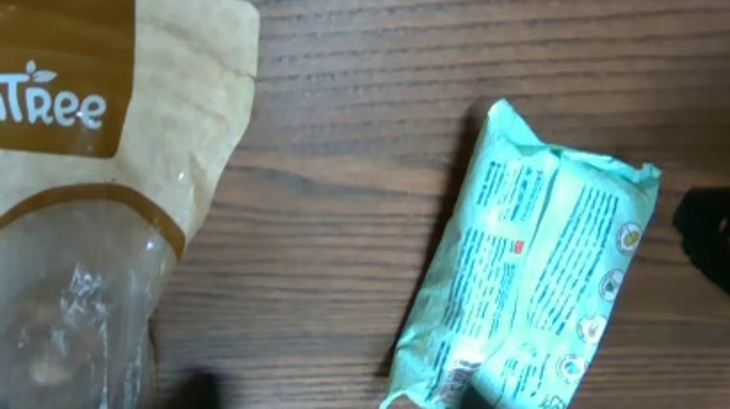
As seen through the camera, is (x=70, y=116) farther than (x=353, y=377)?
No

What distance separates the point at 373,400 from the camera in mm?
247

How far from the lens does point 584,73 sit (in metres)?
0.24

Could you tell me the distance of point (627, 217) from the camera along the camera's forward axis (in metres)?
0.23

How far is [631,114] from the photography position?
25.2cm

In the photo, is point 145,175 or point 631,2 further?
point 631,2

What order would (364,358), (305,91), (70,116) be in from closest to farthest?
1. (70,116)
2. (305,91)
3. (364,358)

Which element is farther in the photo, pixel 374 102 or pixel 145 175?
pixel 374 102

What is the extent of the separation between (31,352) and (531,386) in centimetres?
18.4

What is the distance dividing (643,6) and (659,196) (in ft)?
0.27

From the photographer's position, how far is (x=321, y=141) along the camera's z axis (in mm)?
221

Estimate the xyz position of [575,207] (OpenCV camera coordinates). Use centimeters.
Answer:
(7.9, 0.1, 22.2)

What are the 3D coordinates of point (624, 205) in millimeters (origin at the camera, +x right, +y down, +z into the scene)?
(99, 0, 227)

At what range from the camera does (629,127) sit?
0.831ft

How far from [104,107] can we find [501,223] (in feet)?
0.47

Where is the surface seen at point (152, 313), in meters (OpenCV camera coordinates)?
(-0.081, 0.042, 0.217)

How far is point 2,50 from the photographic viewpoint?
158 mm

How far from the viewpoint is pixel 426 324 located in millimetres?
231

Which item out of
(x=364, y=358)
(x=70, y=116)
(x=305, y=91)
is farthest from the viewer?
(x=364, y=358)

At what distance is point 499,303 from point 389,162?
6.8cm

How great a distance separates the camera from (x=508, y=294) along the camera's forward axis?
22.5 centimetres

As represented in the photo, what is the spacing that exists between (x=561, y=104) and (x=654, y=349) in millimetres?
126

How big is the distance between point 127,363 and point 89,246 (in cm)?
4.3
